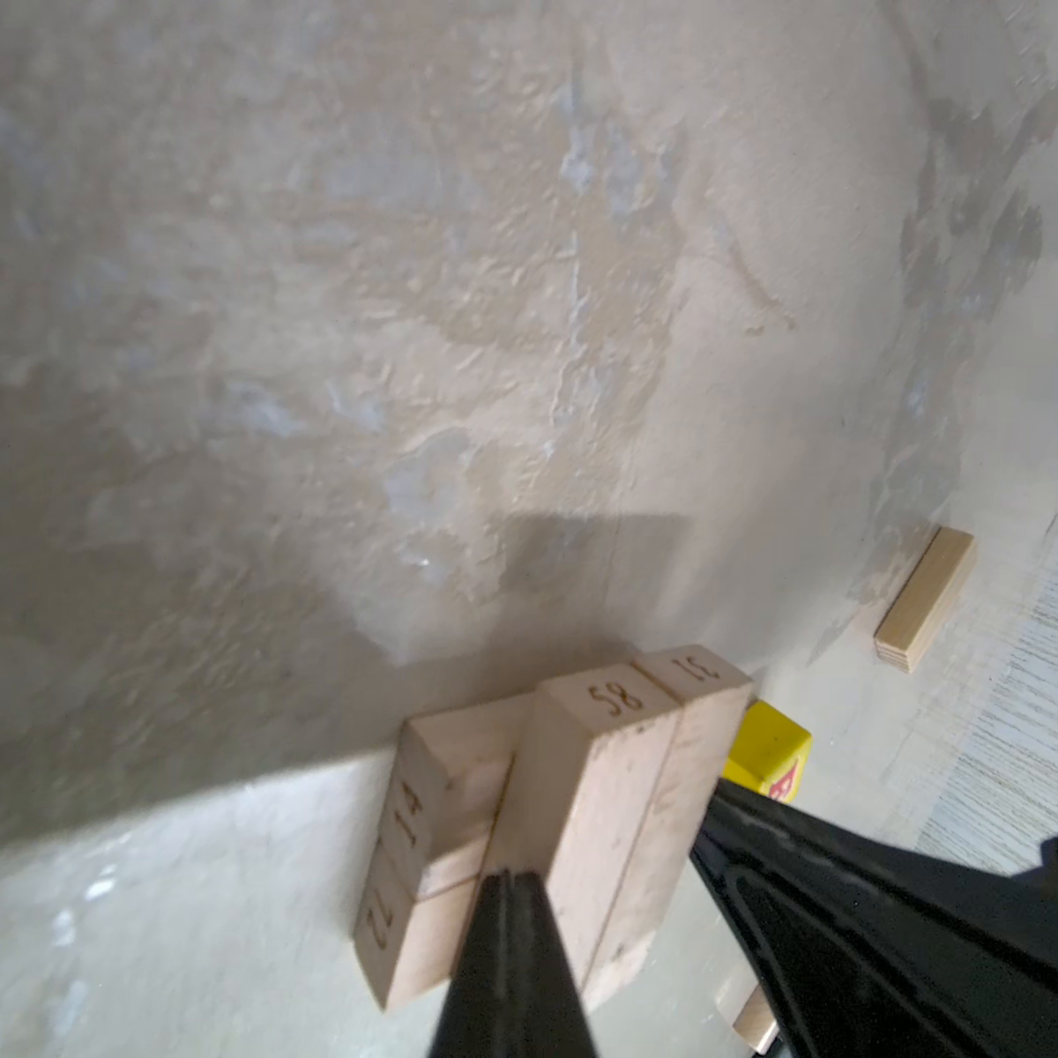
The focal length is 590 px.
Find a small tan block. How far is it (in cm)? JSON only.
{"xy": [455, 747], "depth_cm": 10.1}
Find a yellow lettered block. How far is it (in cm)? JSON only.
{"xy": [772, 743], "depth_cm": 18.9}
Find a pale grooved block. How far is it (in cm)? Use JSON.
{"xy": [602, 721], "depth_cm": 9.5}
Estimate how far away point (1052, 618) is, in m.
0.613
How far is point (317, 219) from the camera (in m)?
0.069
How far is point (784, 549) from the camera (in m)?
0.178
